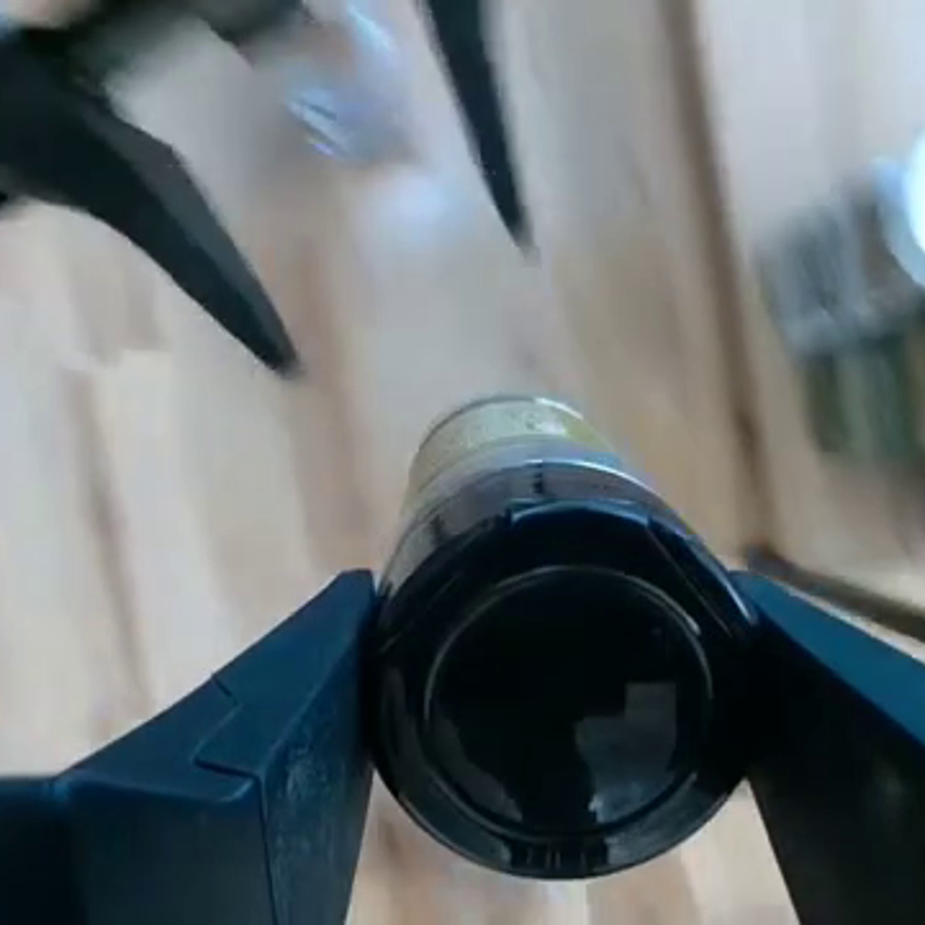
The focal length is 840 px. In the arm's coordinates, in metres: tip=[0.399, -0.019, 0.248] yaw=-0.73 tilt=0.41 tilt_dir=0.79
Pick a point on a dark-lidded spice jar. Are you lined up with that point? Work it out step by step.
Dark-lidded spice jar: pixel (553, 674)
Where the gripper would land: (559, 607)
Gap right in the picture ≈ -0.002 m
Gap up in the picture ≈ -0.005 m
Picture right, in the arm's axes = (cos(yaw), sin(yaw)) = (cos(-0.73), sin(-0.73)) = (0.745, -0.667)
Picture up, in the arm's axes = (-sin(yaw), cos(yaw)) = (0.667, 0.745)
Move = gap right * picture right + gap up * picture up = -0.002 * (0.745, -0.667) + (-0.005) * (0.667, 0.745) = (-0.005, -0.002) m
New position = tip + move = (0.399, -0.019) + (-0.005, -0.002) = (0.394, -0.021) m
Distance to move = sqrt((-0.005)^2 + (-0.002)^2) = 0.005 m
Lined up (within 0.02 m)? 0.005 < 0.02, so yes
